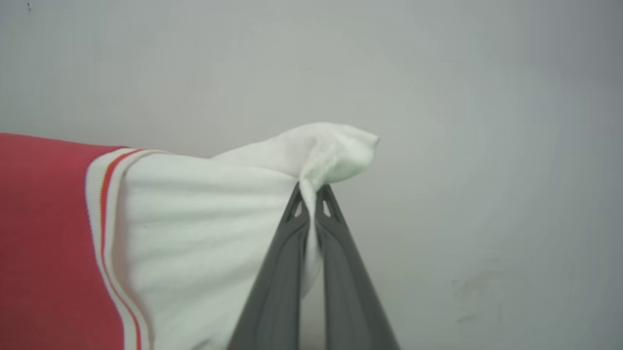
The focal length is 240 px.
### What distance separates the point at (506, 48) from the camera? (in inches) Answer in a sentence.
The camera sees the point at (506, 48) at a depth of 11.6 in.

### What's the z-distance of the point at (426, 24) from the camera? (in inches) Answer in a sentence.
The depth of the point at (426, 24) is 11.2 in.

### Estimate the distance that separates the point at (562, 291) and the point at (540, 103). (in inches) Answer in a sentence.
From the point at (562, 291) to the point at (540, 103) it is 16.1 in.

### Check which of the point at (497, 271) and the point at (387, 92) is farther from the camera. Answer in a sentence.
Of the point at (497, 271) and the point at (387, 92), the camera is farther from the point at (497, 271).

